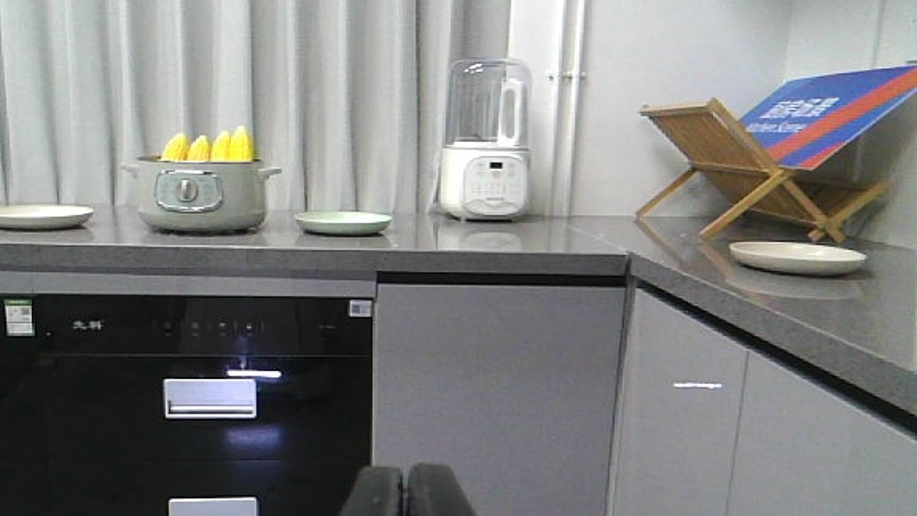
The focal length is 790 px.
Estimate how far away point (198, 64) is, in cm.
191.1
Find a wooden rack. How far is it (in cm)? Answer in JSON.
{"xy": [734, 168], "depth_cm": 173.2}
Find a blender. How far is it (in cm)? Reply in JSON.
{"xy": [486, 139], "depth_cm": 189.5}
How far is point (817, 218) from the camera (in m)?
1.581
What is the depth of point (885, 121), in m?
1.599
